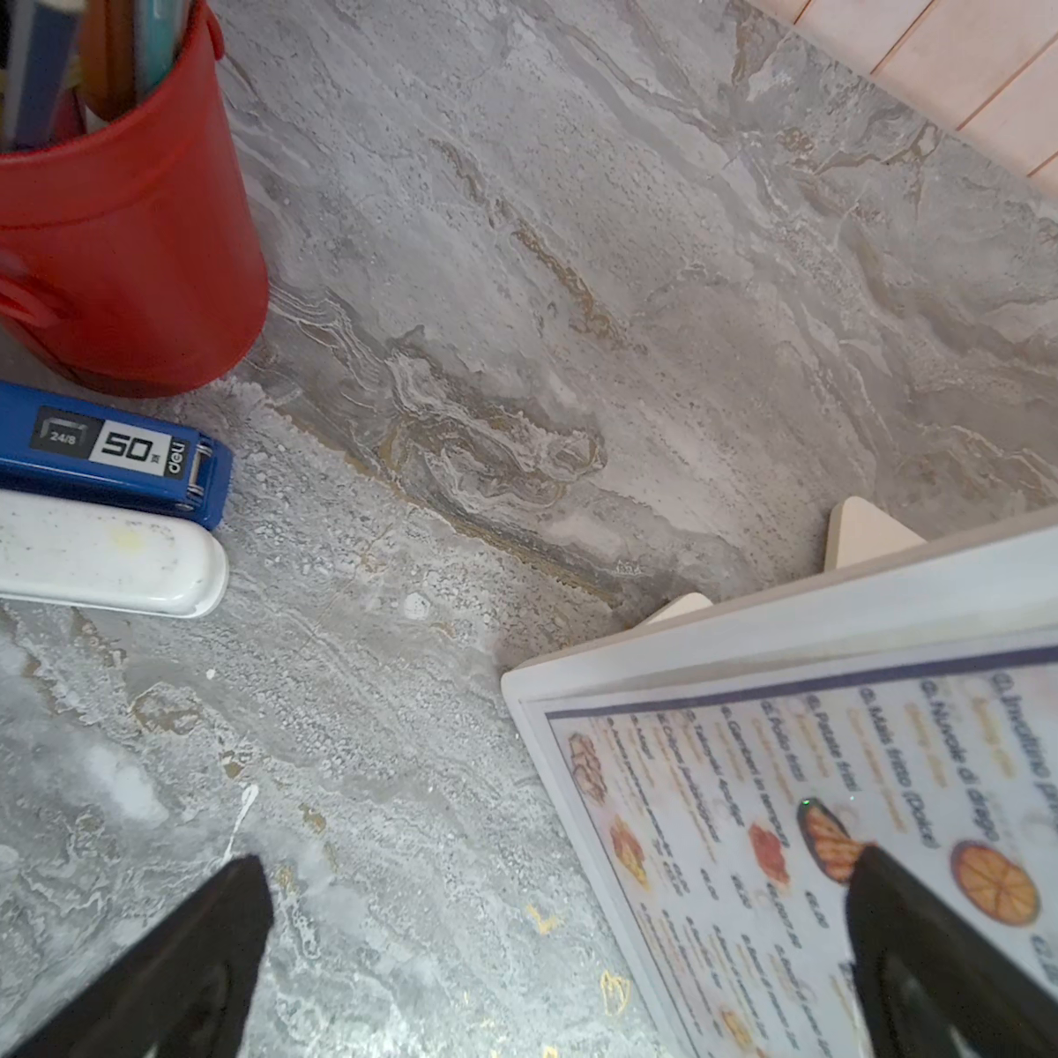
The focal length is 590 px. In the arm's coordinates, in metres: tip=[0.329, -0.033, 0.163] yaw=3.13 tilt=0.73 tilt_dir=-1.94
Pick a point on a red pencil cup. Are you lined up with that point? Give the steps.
Red pencil cup: at (96, 236)
Spot straight below the gripper: (441, 755)
Error right in the picture ≈ -0.101 m
Error up in the picture ≈ 0.130 m
Picture right, in the arm's axes = (cos(yaw), sin(yaw)) = (cos(3.13), sin(3.13)) = (-1.000, 0.012)
Picture up, in the arm's axes = (-sin(yaw), cos(yaw)) = (-0.012, -1.000)
Move = error right × picture right + error up × picture up = -0.101 × (-1.000, 0.012) + 0.130 × (-0.012, -1.000) = (0.099, -0.131) m
New position = tip + move = (0.329, -0.033) + (0.099, -0.131) = (0.428, -0.164) m
Length of the move = √(0.099² + (-0.131)²) = 0.164 m
Lined up (within 0.02 m)? 0.164 ≥ 0.02, so no
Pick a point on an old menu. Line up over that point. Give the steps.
Old menu: at (1024, 762)
Spot straight below the gripper: (441, 755)
Error right in the picture ≈ 0.092 m
Error up in the picture ≈ 0.013 m
Picture right, in the arm's axes = (cos(yaw), sin(yaw)) = (cos(3.13), sin(3.13)) = (-1.000, 0.012)
Picture up, in the arm's axes = (-sin(yaw), cos(yaw)) = (-0.012, -1.000)
Move = error right × picture right + error up × picture up = 0.092 × (-1.000, 0.012) + 0.013 × (-0.012, -1.000) = (-0.092, -0.012) m
New position = tip + move = (0.329, -0.033) + (-0.092, -0.012) = (0.237, -0.045) m
Length of the move = √((-0.092)² + (-0.012)²) = 0.093 m
Lined up before moving (within 0.02 m)? 0.093 ≥ 0.02, so no
